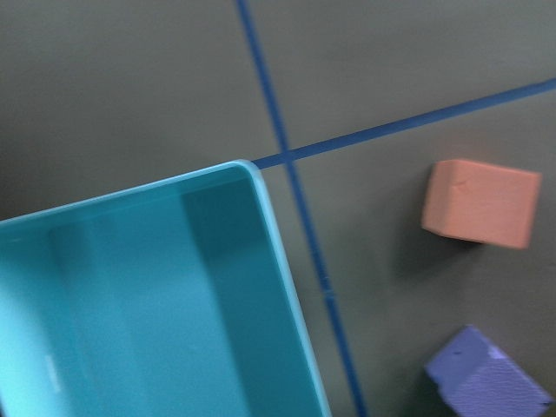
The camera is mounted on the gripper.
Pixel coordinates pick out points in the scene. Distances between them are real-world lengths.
1. Give me the direct distance from the spot at (9, 62) to the spot at (490, 274).
512 mm
2. Give me the direct distance from the spot at (450, 379) to the spot at (513, 115).
244 mm
3. Give me the direct distance from the spot at (526, 394) to the spot at (521, 388).
6 mm
4. Could you estimate how far the spot at (526, 394) is from the camera?
328 mm
